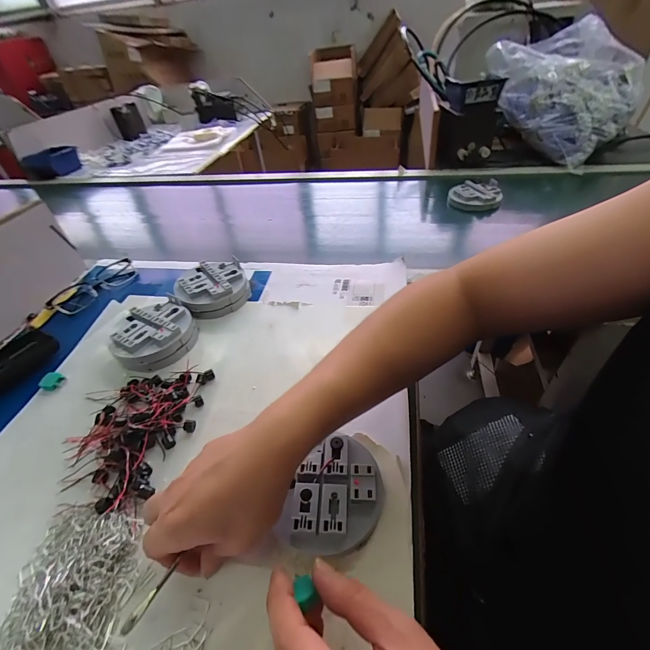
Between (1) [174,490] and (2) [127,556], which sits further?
(2) [127,556]

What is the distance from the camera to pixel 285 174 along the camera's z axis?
2.929 feet

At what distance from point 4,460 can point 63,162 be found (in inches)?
42.97

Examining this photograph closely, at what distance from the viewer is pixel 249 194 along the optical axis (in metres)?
0.967

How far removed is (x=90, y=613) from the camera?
24.3 cm

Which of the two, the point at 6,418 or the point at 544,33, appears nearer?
the point at 6,418

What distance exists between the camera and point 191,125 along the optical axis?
4.401 ft

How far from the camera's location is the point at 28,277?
0.544 m

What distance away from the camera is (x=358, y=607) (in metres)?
0.198

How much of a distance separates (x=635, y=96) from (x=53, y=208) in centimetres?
168.9

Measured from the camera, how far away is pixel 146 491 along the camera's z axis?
0.309m

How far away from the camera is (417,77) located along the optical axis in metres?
2.328

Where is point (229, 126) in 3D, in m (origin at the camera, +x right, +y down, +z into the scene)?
(-0.372, -0.771, 1.297)

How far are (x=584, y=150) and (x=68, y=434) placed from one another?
108.7 centimetres

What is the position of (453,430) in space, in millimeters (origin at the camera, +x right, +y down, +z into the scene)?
(172, 141, 446)

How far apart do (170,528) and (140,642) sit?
9.5 centimetres

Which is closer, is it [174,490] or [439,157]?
[174,490]

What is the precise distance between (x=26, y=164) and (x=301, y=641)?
140.1cm

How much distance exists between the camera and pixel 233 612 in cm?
24.6

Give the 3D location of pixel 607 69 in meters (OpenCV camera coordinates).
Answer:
(0.672, -0.609, 0.794)

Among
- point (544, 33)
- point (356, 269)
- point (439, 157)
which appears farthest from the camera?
point (544, 33)

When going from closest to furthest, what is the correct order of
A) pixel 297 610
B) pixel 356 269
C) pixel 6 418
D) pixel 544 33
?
pixel 297 610 → pixel 6 418 → pixel 356 269 → pixel 544 33

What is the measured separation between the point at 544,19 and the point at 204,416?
1.341 meters
